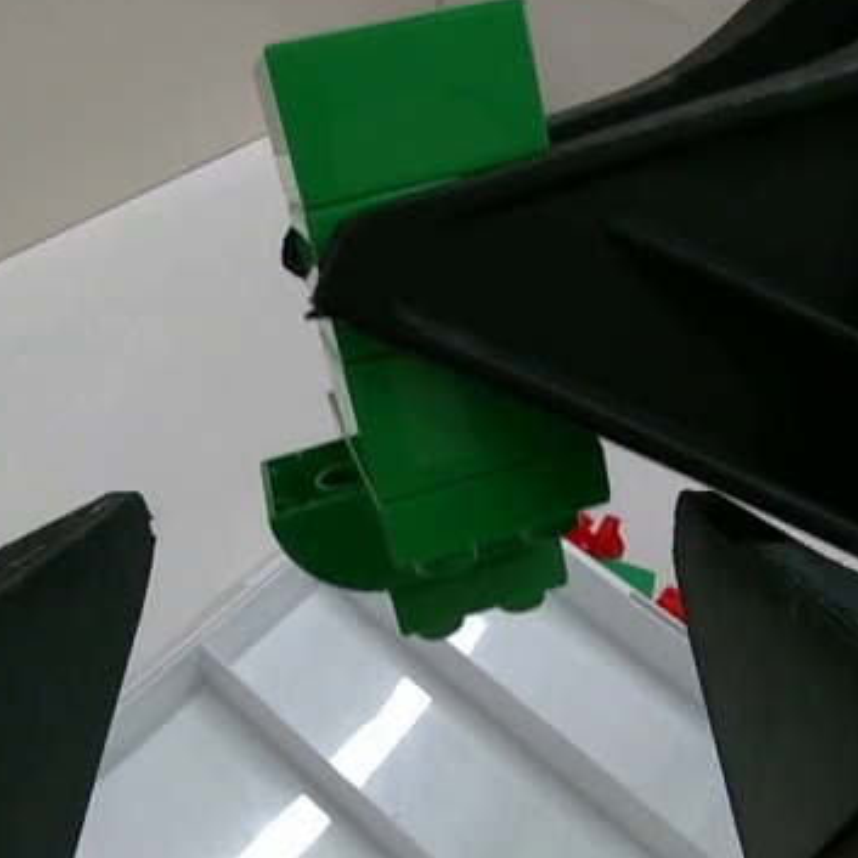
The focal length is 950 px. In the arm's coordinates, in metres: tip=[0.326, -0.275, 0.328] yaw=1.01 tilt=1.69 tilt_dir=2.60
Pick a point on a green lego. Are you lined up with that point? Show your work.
Green lego: at (453, 489)
Going straight down, the gripper lands at: (404, 510)
Offset right in the image: about 0.005 m
Offset up in the image: about -0.008 m (as if seen from straight overhead; perspective puts the point's pixel above the landing spot)
Image right, in the arm's axes = (cos(yaw), sin(yaw)) = (cos(1.01), sin(1.01)) = (0.532, 0.847)
Image up, in the arm's axes = (-sin(yaw), cos(yaw)) = (-0.847, 0.532)
Move = offset right * image right + offset up * image up = 0.005 * (0.532, 0.847) + (-0.008) * (-0.847, 0.532) = (0.009, 0.000) m
Target = tip + move = (0.326, -0.275) + (0.009, 0.000) = (0.335, -0.275) m
Length of the move = sqrt(0.009^2 + 0.000^2) = 0.009 m
Lined up (within 0.02 m)? 0.009 < 0.02, so yes
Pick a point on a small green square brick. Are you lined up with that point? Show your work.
Small green square brick: at (404, 103)
Going straight down, the gripper lands at: (404, 510)
Offset right in the image: about -0.008 m
Offset up in the image: about 0.018 m
Image right, in the arm's axes = (cos(yaw), sin(yaw)) = (cos(1.01), sin(1.01)) = (0.532, 0.847)
Image up, in the arm's axes = (-sin(yaw), cos(yaw)) = (-0.847, 0.532)
Move = offset right * image right + offset up * image up = -0.008 * (0.532, 0.847) + 0.018 * (-0.847, 0.532) = (-0.020, 0.003) m
Target = tip + move = (0.326, -0.275) + (-0.020, 0.003) = (0.306, -0.272) m
Length of the move = sqrt((-0.020)^2 + 0.003^2) = 0.02022 m
Lined up (within 0.02 m)? 0.02022 >= 0.02, so no
